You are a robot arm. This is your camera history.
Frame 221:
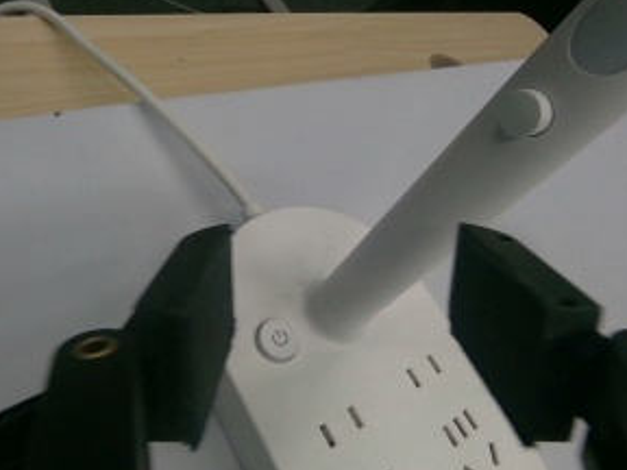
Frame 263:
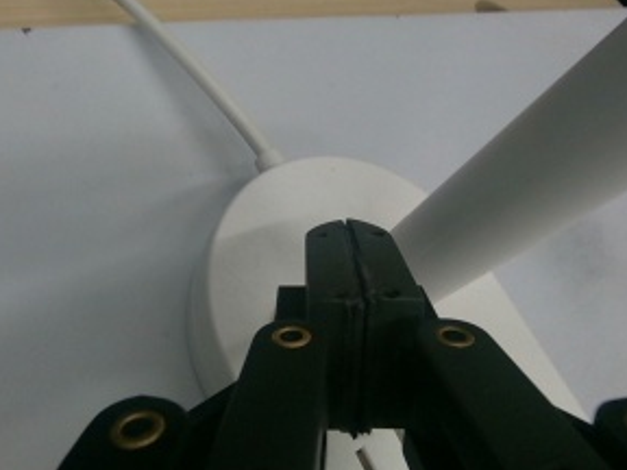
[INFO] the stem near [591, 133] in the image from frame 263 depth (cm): 7
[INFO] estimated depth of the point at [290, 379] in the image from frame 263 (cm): 6
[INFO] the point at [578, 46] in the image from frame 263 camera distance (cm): 35
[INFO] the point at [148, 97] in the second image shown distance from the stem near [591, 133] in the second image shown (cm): 15
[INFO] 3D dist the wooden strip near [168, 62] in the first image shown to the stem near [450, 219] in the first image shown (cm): 25
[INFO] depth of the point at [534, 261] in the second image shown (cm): 22
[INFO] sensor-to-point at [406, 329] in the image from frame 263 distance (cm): 8
